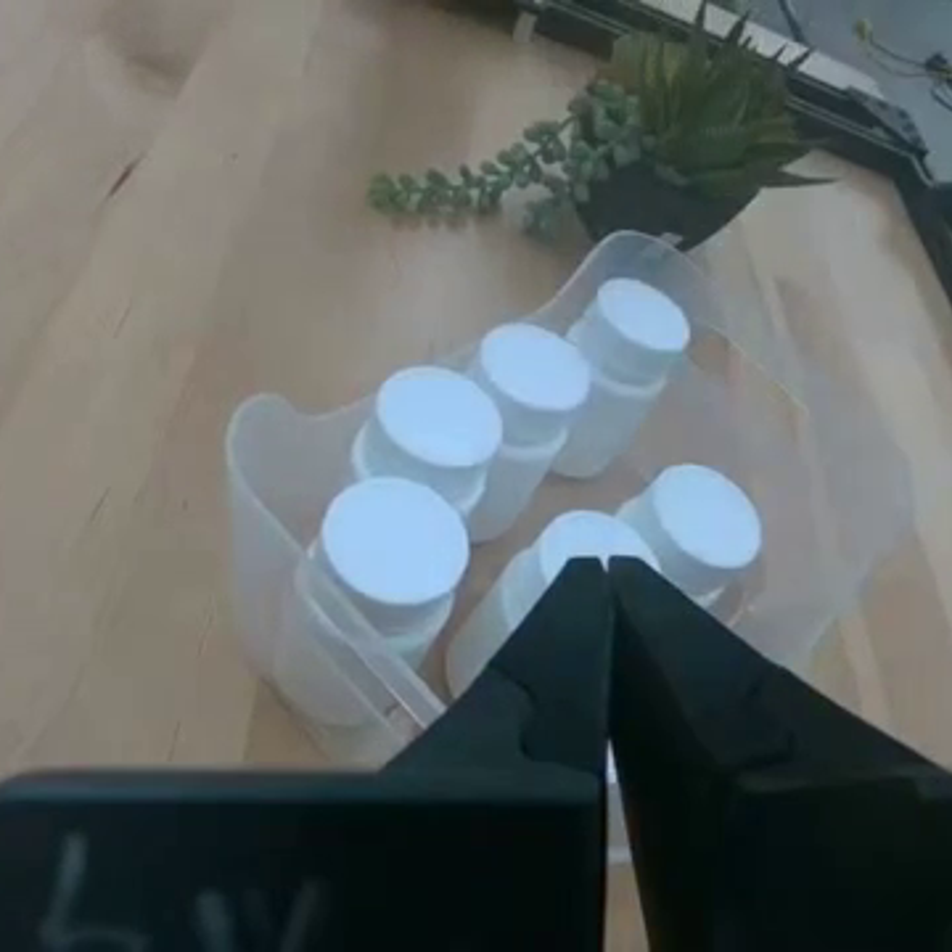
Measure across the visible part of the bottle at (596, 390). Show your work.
True size ≈ 7.5 cm
Edges: (553, 464), (657, 291)
Size in pixels = √((657 - 553)² + (464 - 291)²) = 202 px
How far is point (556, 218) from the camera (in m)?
0.439
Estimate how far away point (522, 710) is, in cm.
6.9
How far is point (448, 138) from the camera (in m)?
0.460
